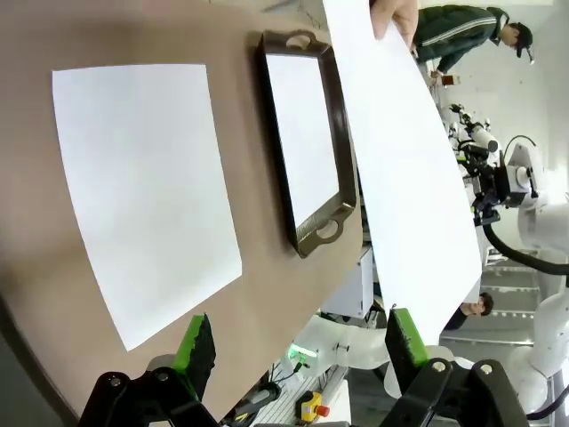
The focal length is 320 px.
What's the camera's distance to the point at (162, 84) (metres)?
0.333 metres
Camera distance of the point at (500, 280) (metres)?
4.904 metres
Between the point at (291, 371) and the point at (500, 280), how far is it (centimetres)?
575.1 centimetres
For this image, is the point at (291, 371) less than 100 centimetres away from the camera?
yes
